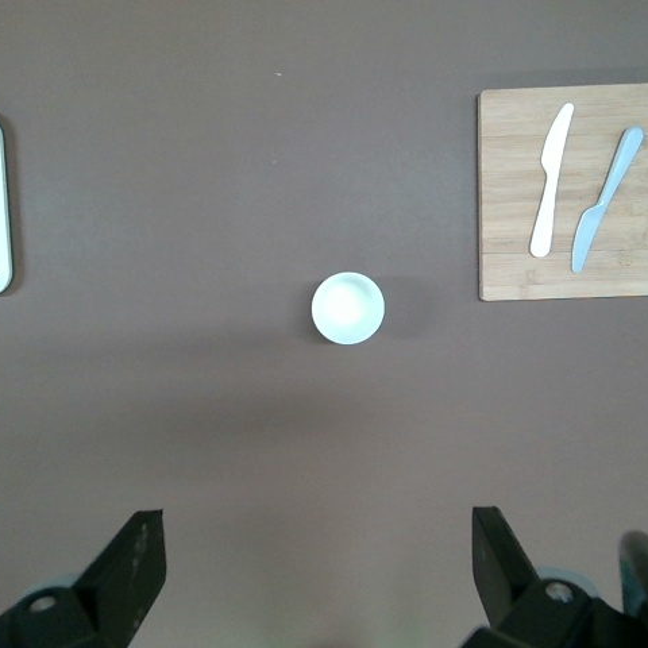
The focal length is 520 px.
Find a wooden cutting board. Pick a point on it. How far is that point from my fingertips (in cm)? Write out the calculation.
Where the fingertips would meet: at (318, 516), depth ≈ 16.4 cm
Wooden cutting board: at (644, 253), depth ≈ 60.5 cm
Ahead = object depth - fingertip depth = 60.5 - 16.4 = 44.1 cm
Right of the fingertips ≈ 35.1 cm
Down from the fingertips ≈ -14.5 cm
Distance = √(ahead² + right² + down²) = √(44.1² + 35.1² + (-14.5)²) = 58.2 cm
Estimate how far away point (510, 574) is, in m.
0.115
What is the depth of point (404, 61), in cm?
59.0
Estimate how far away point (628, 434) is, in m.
0.646
